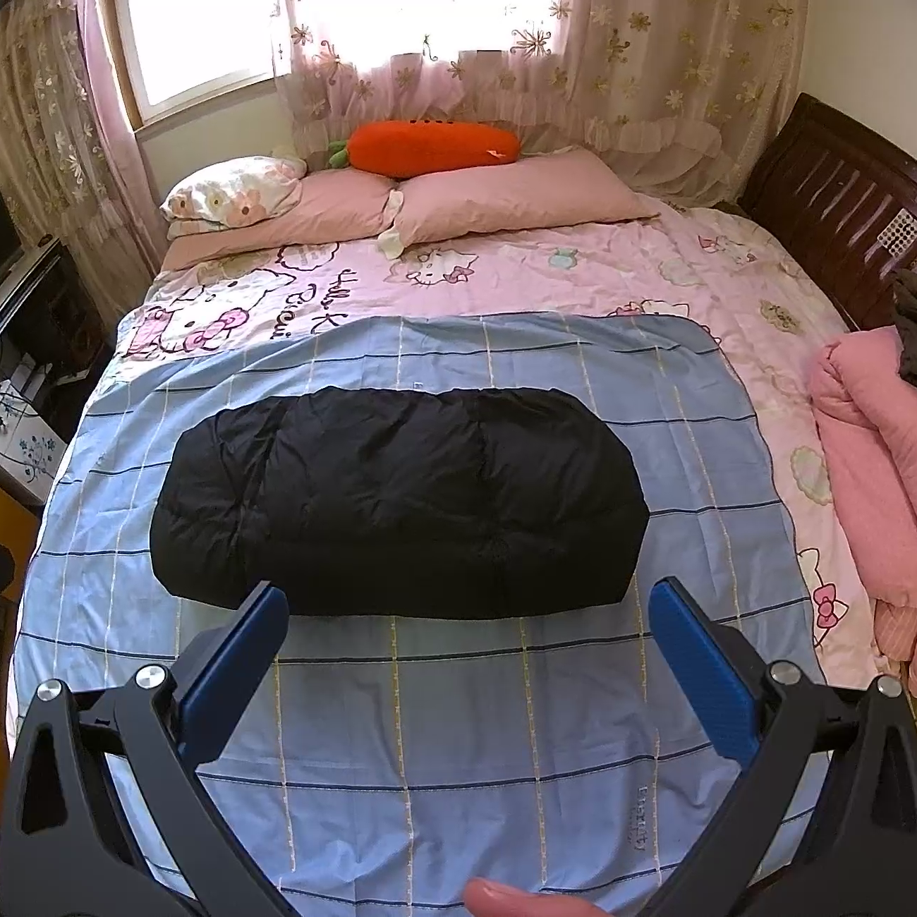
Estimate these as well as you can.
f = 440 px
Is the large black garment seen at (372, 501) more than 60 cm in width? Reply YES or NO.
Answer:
NO
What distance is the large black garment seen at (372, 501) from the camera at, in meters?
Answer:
0.419
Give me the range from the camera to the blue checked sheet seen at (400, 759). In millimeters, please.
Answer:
404
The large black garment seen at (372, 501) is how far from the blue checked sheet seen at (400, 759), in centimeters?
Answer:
30.0
